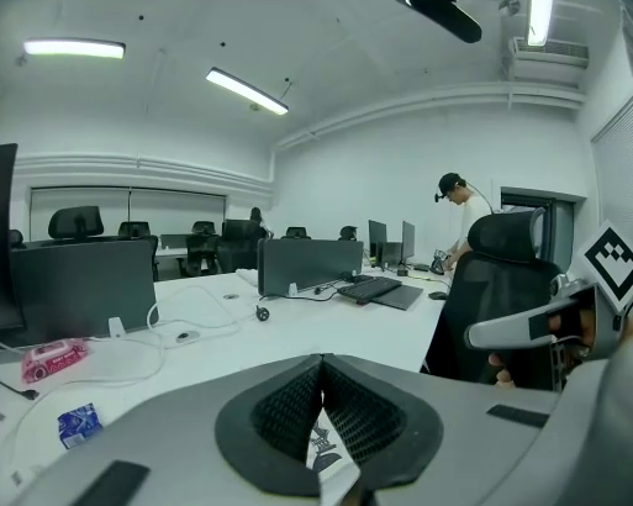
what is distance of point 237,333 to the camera roughly 46.7 cm
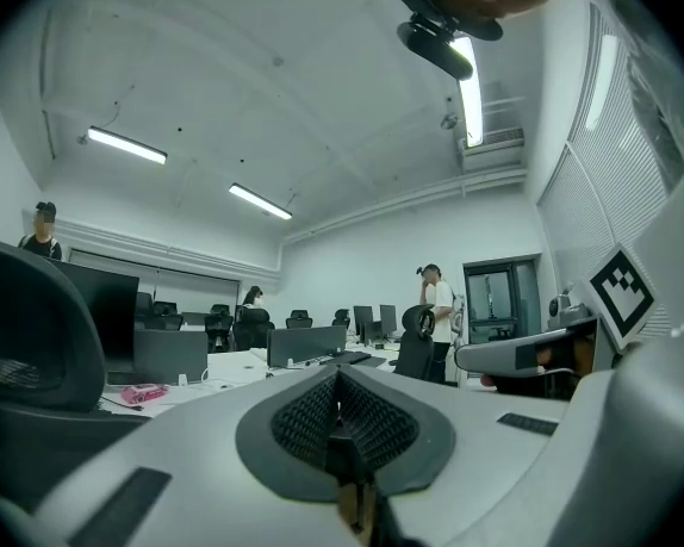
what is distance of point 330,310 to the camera roughly 345.1 cm
